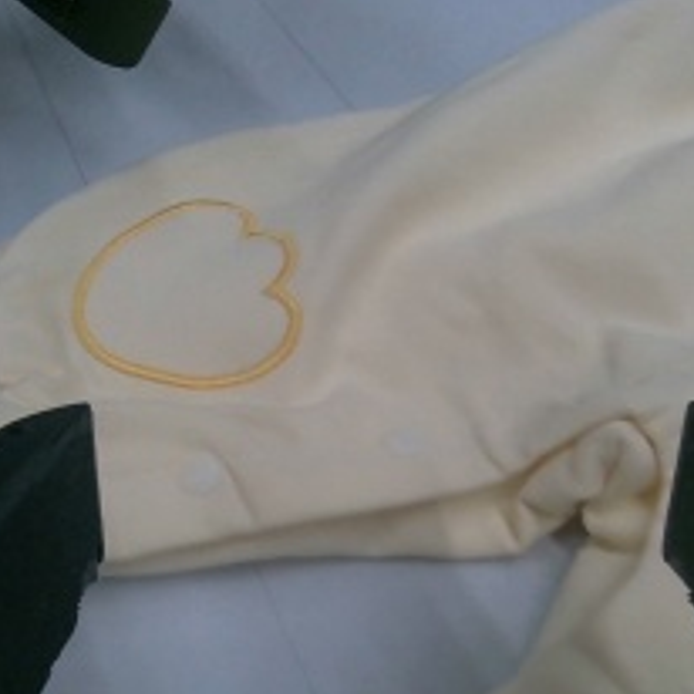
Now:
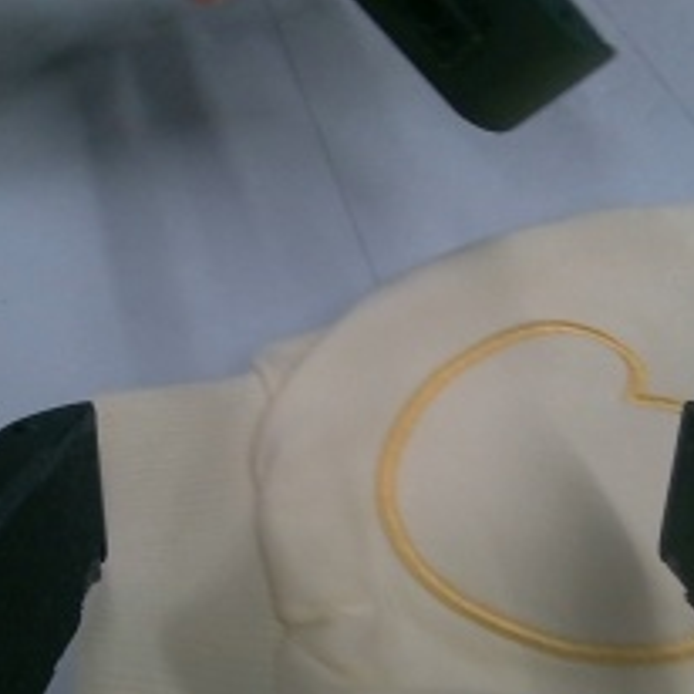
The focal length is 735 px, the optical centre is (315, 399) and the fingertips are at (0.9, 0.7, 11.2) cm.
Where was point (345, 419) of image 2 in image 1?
[52, 276]
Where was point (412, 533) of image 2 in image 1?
[94, 333]
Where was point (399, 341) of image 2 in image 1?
[90, 225]
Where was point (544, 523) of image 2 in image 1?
[186, 317]
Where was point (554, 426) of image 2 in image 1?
[194, 261]
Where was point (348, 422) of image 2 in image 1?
[54, 277]
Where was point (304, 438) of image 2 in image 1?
[14, 281]
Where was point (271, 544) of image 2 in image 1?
out of view
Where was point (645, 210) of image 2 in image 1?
[266, 128]
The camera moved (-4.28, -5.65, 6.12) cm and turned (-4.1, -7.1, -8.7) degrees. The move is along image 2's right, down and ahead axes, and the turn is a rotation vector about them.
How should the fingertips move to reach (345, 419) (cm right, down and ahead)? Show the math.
Match in image 1: (52, 276)
Lens distortion: small
With the camera's turn undone = (52, 276) rotated by (4.1, 7.1, 8.7) degrees = (172, 195)
Disparity in y = 195 - 419 = -224 px
Pixels from centre = 195 - 399 = -204 px
Depth = (focal length * move down - pixels from centre * move ahead) / disparity = (735 * (-5.65) - (-204) * 6.12) / (-224) = (-4152.75 - (-1248.48)) / (-224) = -2904.27 / (-224) = 13.0 cm
Right of the camera = (x - centre x) * depth / focal length = (345 - 315) * 13.0 / 735 = 0.5 cm
Down from the camera = (y - centre y) * depth / focal length = (419 - 399) * 13.0 / 735 = 0.4 cm
Offset = (right, down, depth) - fingertips = (0.5, 0.4, 13.0) - (0.9, 0.7, 11.2) = (-0.4, -0.3, 1.8) cm
Would the fingertips close on that exact spot? no
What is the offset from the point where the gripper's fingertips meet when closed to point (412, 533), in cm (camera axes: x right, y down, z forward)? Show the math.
Match in image 1: (94, 333)
Lens distortion: small
With the camera's turn undone = (94, 333) rotated by (4.1, 7.1, 8.7) degrees = (204, 257)
Disparity in y = 257 - 533 = -276 px
Pixels from centre = 257 - 399 = -142 px
Depth = (focal length * move down - pixels from centre * move ahead) / disparity = (735 * (-5.65) - (-142) * 6.12) / (-276) = (-4152.75 - (-869.04)) / (-276) = -3283.71 / (-276) = 11.9 cm
Right of the camera = (x - centre x) * depth / focal length = (412 - 315) * 11.9 / 735 = 1.6 cm
Down from the camera = (y - centre y) * depth / focal length = (533 - 399) * 11.9 / 735 = 2.2 cm
Offset = (right, down, depth) - fingertips = (1.6, 2.2, 11.9) - (0.9, 0.7, 11.2) = (0.7, 1.5, 0.7) cm
Would the fingertips close on that exact spot? maybe
